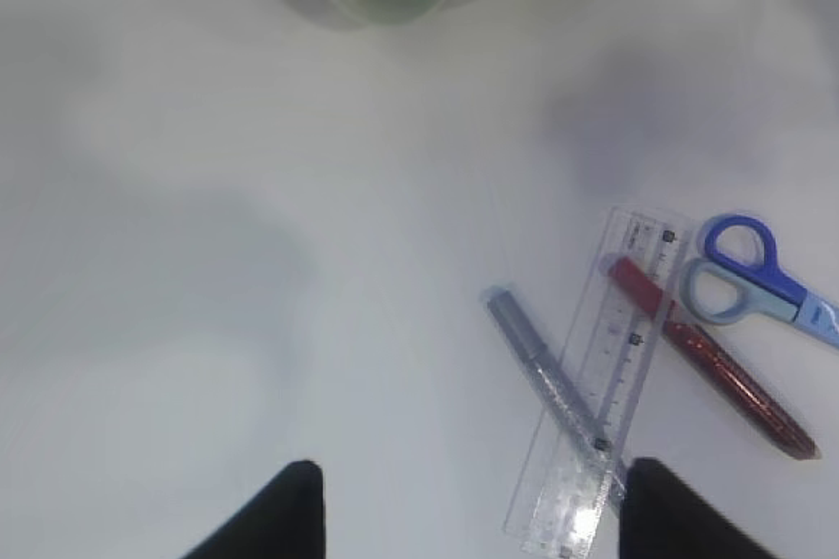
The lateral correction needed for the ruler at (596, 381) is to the right.
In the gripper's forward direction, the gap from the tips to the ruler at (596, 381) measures 19.5 cm.
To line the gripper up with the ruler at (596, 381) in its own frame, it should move 5.9 cm to the right and 7.0 cm down.
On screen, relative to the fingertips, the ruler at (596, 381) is higher.
